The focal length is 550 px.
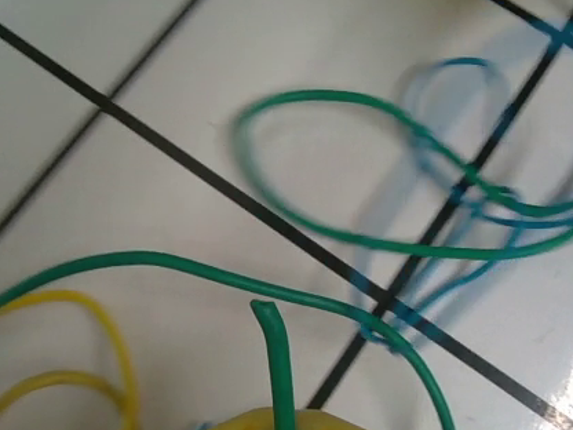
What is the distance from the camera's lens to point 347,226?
154 mm

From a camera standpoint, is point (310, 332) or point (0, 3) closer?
point (310, 332)

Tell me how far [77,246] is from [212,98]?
5.8cm

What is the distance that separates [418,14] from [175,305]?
0.377ft

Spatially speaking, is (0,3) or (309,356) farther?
(0,3)

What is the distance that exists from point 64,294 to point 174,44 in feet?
0.266

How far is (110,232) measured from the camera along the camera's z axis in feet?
0.501

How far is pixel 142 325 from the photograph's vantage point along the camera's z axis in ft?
0.479

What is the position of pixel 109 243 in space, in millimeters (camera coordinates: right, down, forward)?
(-50, 8, 152)

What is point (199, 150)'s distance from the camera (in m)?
0.159

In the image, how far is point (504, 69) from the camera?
167 millimetres

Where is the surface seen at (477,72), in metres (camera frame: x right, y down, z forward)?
(0.058, -0.043, 0.167)

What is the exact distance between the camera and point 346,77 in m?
0.166

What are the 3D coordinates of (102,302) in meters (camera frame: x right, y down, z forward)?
(-0.050, 0.024, 0.148)

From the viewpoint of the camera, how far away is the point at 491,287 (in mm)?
150

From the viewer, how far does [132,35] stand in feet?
0.554

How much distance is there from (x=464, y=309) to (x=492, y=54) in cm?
7.9

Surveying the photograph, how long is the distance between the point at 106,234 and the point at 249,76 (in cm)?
6.3

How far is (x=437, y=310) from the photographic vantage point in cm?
14.8

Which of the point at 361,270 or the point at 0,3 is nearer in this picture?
the point at 361,270

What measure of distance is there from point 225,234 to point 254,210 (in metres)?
0.011
